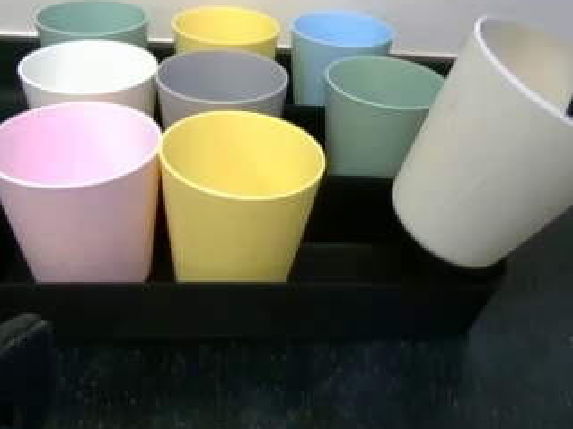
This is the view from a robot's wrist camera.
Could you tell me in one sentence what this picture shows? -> Several pastel-coloured cups stand in rows in a black tray, with one pale cup tilted at the right.
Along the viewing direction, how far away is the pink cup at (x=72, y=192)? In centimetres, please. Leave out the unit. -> 23.7
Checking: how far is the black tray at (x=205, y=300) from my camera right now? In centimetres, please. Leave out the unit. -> 27.2
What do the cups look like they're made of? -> They appear to be made of matte plastic.
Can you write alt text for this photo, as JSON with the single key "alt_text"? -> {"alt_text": "Pastel cups in rows in a black tray, with a pale cup tilted on the right"}
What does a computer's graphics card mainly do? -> Renders images for display
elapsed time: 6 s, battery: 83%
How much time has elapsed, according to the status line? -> 6 seconds
